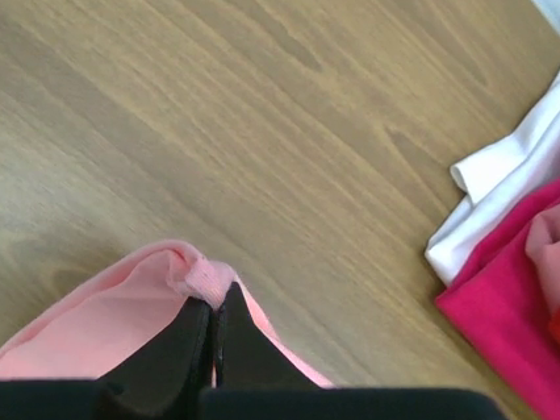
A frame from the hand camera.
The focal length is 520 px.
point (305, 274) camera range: 264 mm.
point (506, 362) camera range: 278 mm.
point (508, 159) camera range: 306 mm.
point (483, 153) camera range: 306 mm.
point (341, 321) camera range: 270 mm.
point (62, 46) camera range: 224 mm.
